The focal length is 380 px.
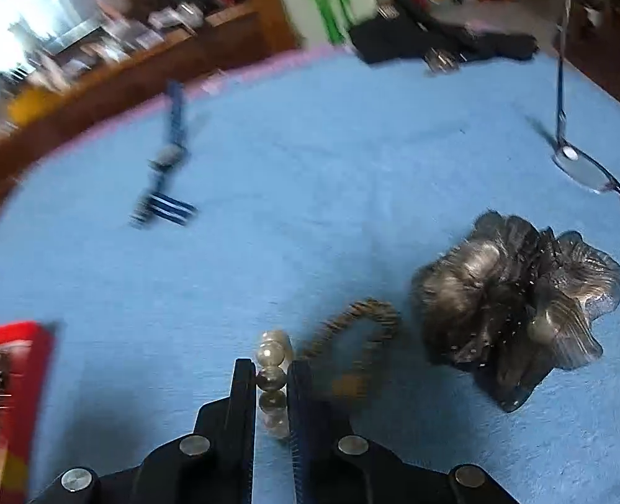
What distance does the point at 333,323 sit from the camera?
8.62 inches

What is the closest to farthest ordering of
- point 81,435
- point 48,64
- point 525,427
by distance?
point 525,427
point 81,435
point 48,64

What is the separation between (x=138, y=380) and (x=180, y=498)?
19.2cm

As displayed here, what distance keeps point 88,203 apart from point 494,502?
48.5cm

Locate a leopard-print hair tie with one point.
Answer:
(360, 328)

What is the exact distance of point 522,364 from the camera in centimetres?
13.6

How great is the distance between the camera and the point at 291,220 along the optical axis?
0.958 ft

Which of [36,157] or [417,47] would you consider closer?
[417,47]

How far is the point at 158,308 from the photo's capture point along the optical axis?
10.38 inches

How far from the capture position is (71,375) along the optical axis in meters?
0.239

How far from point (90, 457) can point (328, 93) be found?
43.5 centimetres

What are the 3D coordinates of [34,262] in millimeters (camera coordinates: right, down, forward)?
(-324, 8, 365)

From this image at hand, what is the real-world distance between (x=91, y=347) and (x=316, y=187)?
0.730 ft

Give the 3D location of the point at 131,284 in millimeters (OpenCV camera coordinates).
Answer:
(-147, 26, 291)

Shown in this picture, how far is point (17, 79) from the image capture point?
67.2 cm

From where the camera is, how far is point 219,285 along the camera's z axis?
0.264 metres

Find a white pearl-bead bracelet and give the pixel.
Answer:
[272, 359]

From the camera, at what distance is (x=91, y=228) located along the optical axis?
371 millimetres

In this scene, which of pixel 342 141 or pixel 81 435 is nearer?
pixel 81 435
